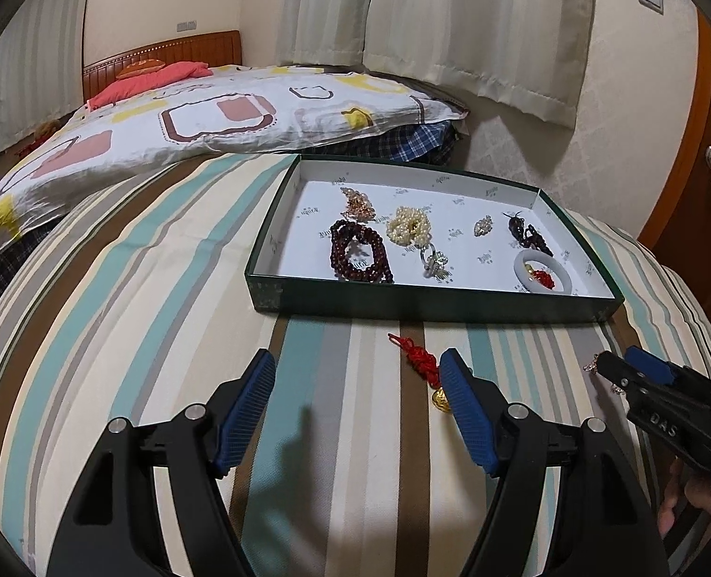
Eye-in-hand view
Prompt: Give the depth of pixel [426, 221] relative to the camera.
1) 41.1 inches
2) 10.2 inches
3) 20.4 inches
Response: 2

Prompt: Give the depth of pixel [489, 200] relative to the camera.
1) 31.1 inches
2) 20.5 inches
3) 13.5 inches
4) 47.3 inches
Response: 3

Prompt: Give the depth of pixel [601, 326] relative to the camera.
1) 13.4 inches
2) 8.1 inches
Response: 2

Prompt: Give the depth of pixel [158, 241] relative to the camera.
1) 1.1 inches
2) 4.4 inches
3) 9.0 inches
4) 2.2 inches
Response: 3

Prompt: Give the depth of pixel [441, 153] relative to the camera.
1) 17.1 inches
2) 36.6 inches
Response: 2

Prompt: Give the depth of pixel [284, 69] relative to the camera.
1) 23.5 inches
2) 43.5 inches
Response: 2

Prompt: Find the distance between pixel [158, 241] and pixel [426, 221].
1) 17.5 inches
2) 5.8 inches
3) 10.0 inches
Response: 3

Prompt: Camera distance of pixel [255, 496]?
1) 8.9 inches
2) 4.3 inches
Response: 2

